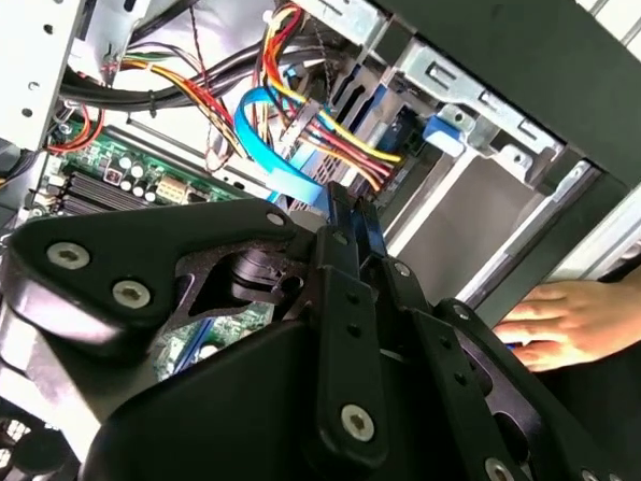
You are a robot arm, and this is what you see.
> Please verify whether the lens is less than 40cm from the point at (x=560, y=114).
Yes
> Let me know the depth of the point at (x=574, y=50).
14.9cm
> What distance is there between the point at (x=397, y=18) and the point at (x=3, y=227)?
31.2cm
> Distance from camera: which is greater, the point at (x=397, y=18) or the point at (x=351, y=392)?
The point at (x=397, y=18)
